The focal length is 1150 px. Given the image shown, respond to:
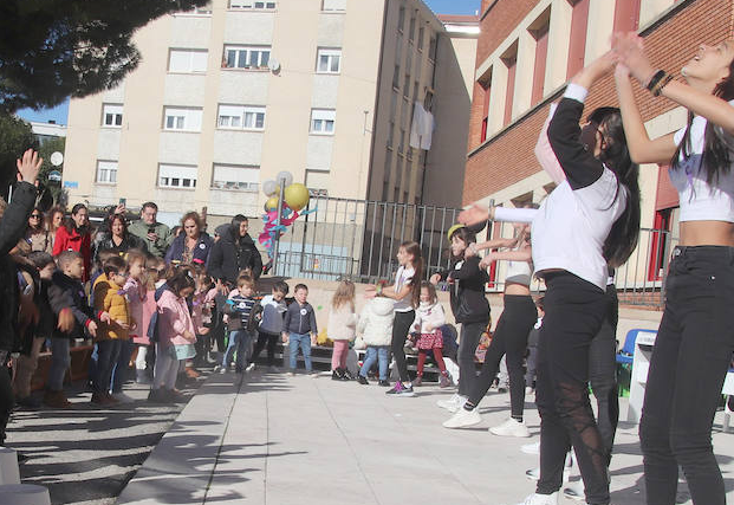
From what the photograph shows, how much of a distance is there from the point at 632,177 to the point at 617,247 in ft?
1.21

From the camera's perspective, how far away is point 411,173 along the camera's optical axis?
203 ft

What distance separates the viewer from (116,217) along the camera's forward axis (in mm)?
14784

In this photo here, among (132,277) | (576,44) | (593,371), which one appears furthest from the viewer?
(576,44)

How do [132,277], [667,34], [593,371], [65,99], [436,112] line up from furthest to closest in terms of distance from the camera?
[436,112] → [65,99] → [667,34] → [132,277] → [593,371]

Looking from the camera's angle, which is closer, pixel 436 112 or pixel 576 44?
pixel 576 44

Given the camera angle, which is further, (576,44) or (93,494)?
(576,44)

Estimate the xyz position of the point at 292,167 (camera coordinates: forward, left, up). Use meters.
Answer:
(53.22, 3.46, 3.85)

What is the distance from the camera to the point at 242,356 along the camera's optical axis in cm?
1683

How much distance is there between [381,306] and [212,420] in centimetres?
601

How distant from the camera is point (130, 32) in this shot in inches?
987

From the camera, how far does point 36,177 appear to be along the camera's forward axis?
16.5 ft

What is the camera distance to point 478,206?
304 inches

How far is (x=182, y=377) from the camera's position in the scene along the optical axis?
14.5m

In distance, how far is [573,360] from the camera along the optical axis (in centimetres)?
550

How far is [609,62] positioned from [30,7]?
64.1ft

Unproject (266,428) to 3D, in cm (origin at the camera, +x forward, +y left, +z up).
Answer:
(957, 84, -147)

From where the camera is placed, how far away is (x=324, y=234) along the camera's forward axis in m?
23.9

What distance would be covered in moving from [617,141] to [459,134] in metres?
60.5

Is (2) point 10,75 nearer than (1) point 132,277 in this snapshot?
No

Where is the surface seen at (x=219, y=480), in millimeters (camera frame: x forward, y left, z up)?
(6591, 856, -1328)

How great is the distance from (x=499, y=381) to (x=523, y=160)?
21.8 ft

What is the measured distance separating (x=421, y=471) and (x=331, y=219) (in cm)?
1637
